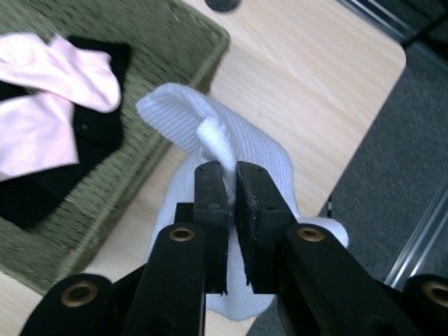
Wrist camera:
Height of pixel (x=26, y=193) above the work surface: 2 centimetres
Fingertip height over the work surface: 25 centimetres
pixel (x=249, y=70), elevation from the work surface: 0 centimetres
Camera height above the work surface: 36 centimetres
